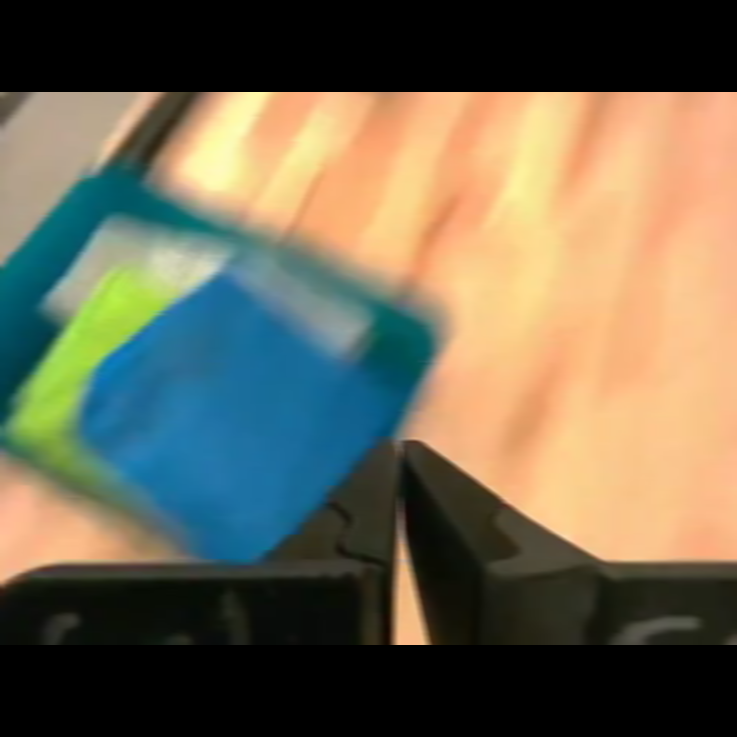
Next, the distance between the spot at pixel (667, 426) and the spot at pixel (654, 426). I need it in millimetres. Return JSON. {"estimate_mm": 8}
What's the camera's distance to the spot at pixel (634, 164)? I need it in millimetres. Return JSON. {"estimate_mm": 399}
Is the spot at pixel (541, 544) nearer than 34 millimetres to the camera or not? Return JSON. {"estimate": false}
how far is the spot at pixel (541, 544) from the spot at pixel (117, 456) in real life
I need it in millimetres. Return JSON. {"estimate_mm": 237}
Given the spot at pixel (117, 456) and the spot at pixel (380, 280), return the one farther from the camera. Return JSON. {"estimate": "spot at pixel (380, 280)"}
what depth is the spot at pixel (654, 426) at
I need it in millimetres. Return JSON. {"estimate_mm": 332}
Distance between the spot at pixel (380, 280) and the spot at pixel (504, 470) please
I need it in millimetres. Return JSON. {"estimate_mm": 155}
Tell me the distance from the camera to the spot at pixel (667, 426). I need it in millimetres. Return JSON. {"estimate_mm": 332}
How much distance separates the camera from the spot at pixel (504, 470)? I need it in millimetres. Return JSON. {"estimate_mm": 319}
